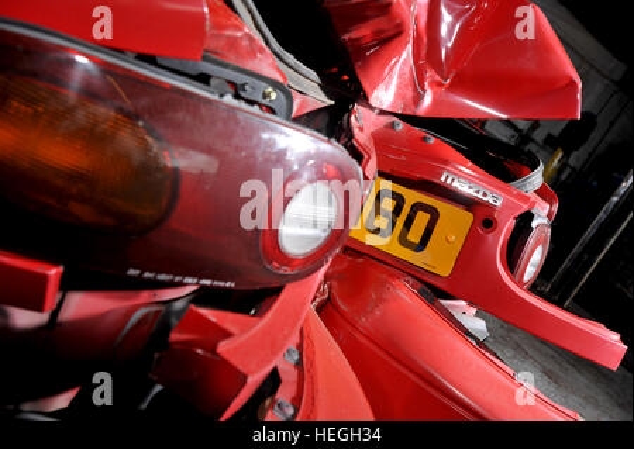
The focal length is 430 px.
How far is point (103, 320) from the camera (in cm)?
47.9
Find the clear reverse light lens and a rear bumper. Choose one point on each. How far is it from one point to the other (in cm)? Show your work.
Clear reverse light lens: pixel (307, 220), depth ≈ 45.7 cm
Rear bumper: pixel (419, 353), depth ≈ 61.2 cm
Gap in the image plane ≈ 24.3 cm
Depth gap = 61.2 - 45.7 = 15.5 cm
Total distance = √(gap in the image plane² + depth gap²) = √(24.3² + 15.5²) = 28.8 cm
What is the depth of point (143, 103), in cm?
37.9
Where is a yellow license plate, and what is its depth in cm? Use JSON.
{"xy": [413, 227], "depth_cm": 72.9}
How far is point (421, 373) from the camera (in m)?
0.602
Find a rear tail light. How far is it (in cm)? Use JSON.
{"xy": [530, 251], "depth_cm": 78.3}
